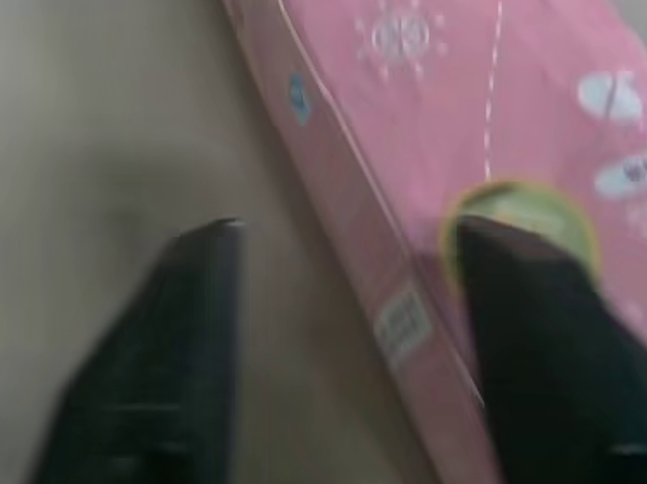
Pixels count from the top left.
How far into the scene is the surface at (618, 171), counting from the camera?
I'd say 11.7 centimetres.
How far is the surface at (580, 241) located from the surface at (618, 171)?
Best guess: 1.6 centimetres.
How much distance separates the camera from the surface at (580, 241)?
That's 11.1 centimetres.
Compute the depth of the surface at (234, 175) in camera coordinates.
Around 14.8 centimetres.
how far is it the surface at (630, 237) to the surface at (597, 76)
roughly 3.3 centimetres
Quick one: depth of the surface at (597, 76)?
Approximately 12.6 centimetres.
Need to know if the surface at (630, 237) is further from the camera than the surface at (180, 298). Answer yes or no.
Yes.
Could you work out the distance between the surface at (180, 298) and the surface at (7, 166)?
It's about 8.6 centimetres.
